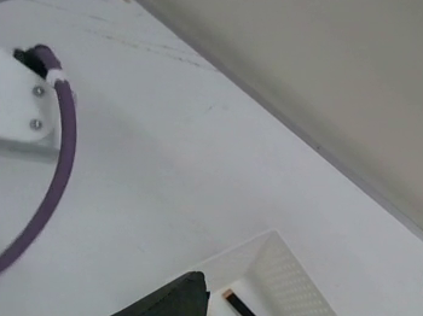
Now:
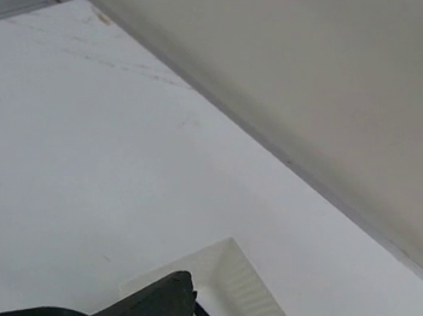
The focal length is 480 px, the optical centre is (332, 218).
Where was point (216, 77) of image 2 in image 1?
[242, 59]
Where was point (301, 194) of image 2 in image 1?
[333, 181]
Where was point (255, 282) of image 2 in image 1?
[300, 277]
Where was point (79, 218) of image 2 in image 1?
[111, 209]
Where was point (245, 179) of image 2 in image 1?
[276, 165]
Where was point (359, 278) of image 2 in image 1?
[394, 267]
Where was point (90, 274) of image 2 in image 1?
[125, 266]
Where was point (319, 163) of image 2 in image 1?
[350, 148]
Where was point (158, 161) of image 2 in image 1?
[188, 147]
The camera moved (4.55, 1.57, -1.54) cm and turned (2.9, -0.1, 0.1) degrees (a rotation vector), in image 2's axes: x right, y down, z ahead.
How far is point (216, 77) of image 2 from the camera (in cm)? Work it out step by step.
In image 1: (242, 59)
Lens distortion: small
Without the rotation = (242, 59) rotated by (-2.9, 0.1, -0.1) degrees = (244, 86)
Shift in x = 244 - 216 = 28 px
Pixels from centre = 244 - 332 = -88 px
Depth = (focal length · move right - pixels from centre · move ahead) / shift = (480 · 4.55 - (-88) · (-1.54)) / 28 = (2184 - 135.52) / 28 = 2048.48 / 28 = 73.2 cm
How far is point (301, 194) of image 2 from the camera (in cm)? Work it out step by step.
In image 1: (333, 181)
Lens distortion: small
Without the rotation = (333, 181) rotated by (-2.9, 0.1, -0.1) degrees = (334, 205)
Shift in x = 334 - 301 = 33 px
Pixels from centre = 334 - 332 = 2 px
Depth = (focal length · move right - pixels from centre · move ahead) / shift = (480 · 4.55 - 2 · (-1.54)) / 33 = (2184 - (-3.08)) / 33 = 2187.08 / 33 = 66.3 cm
